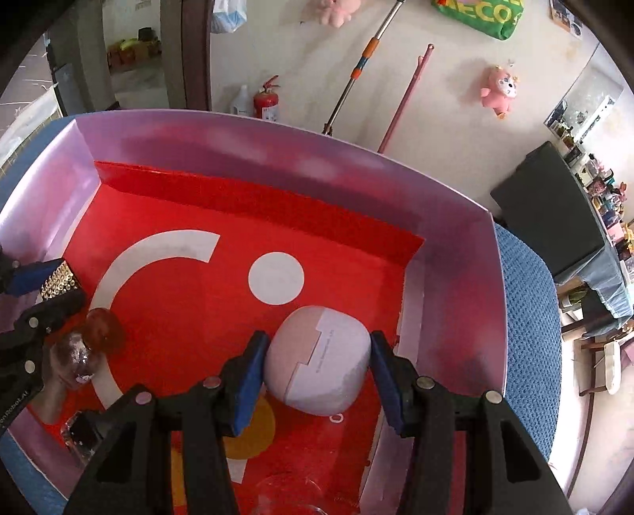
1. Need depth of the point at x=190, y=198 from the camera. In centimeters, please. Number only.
14.0
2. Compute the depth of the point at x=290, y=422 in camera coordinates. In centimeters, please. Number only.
11.0
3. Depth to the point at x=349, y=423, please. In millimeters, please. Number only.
114
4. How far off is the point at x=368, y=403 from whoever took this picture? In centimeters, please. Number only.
12.0
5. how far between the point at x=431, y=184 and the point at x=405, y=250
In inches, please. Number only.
1.8
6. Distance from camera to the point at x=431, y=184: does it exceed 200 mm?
no
